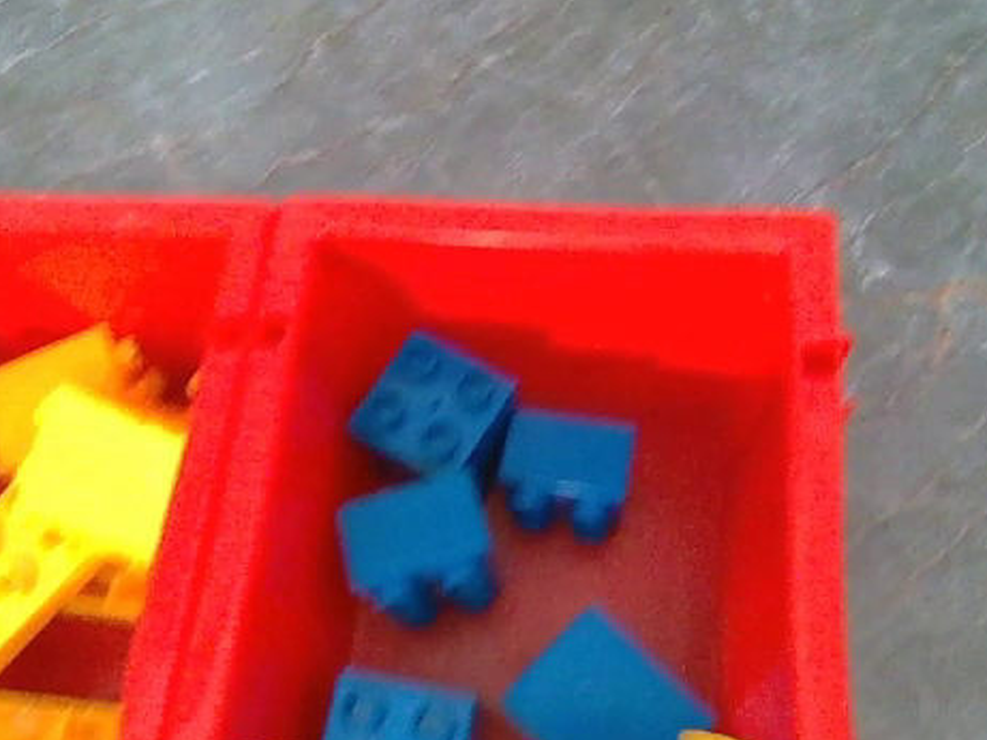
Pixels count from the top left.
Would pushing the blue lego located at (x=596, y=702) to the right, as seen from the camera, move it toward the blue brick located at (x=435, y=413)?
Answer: no
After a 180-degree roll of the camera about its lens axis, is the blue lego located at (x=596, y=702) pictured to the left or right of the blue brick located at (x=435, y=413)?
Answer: left
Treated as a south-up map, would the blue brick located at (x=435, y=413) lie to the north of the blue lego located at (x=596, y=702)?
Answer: no
